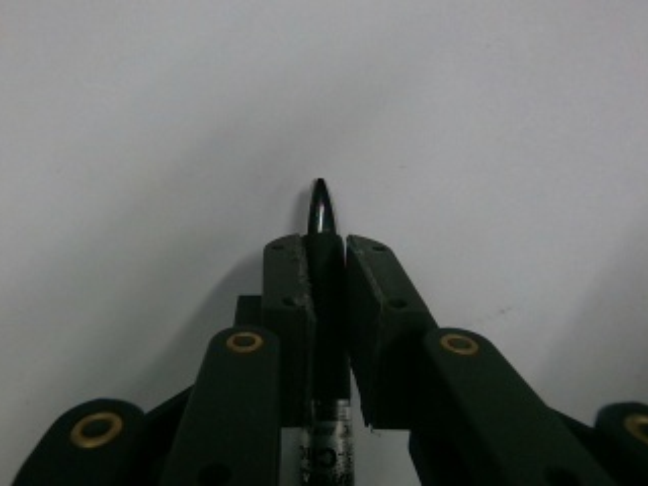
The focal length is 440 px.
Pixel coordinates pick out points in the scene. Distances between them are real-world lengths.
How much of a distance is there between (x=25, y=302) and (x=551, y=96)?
0.164m

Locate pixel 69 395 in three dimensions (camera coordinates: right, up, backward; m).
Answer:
(-0.060, -0.036, -0.099)

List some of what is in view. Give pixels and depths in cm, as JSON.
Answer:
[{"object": "pen", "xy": [320, 217], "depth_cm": 10.7}]

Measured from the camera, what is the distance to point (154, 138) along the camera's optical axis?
0.400ft

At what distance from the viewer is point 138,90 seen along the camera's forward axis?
12.6cm

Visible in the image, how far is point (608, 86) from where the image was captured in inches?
5.89

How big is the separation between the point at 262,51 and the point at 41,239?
85 millimetres

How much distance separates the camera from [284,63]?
13.5 cm

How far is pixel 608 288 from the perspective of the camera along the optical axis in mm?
128

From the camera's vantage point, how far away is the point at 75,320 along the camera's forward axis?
10.4 centimetres

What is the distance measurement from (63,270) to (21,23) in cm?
8.2

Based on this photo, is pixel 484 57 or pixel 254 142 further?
pixel 484 57

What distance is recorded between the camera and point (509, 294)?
12.3cm

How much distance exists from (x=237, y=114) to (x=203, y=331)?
0.063 m

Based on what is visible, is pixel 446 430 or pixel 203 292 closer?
pixel 446 430

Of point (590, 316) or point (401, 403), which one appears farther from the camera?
point (590, 316)

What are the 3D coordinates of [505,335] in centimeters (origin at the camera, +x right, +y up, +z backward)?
(4.7, -2.4, -11.9)

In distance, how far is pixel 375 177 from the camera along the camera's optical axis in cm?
12.8
